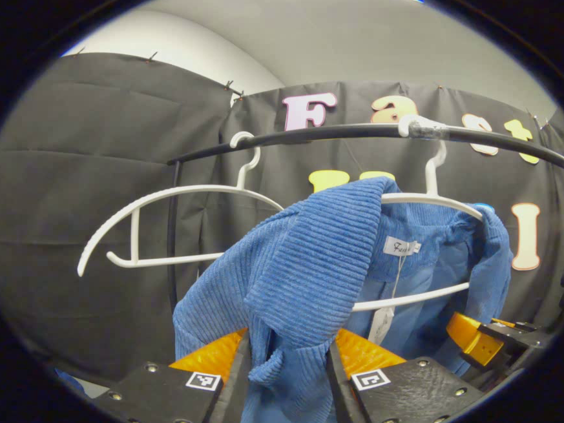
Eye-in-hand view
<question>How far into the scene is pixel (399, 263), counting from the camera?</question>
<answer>16.9 centimeters.</answer>
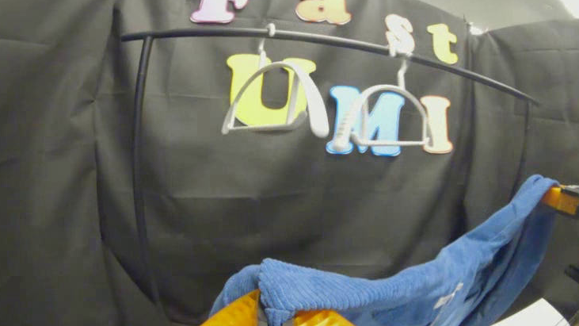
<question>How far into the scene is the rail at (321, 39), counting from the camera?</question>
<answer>35.6 centimeters.</answer>
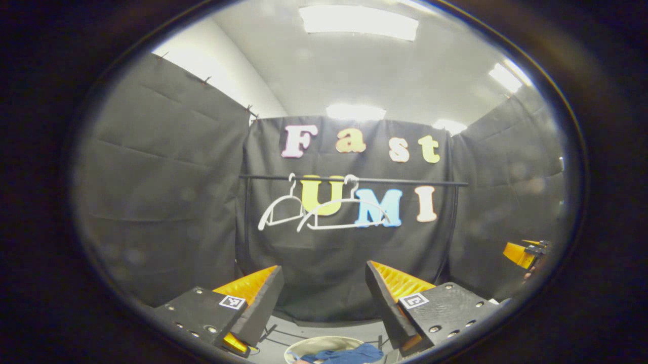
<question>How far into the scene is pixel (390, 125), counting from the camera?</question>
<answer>109.6 centimeters.</answer>
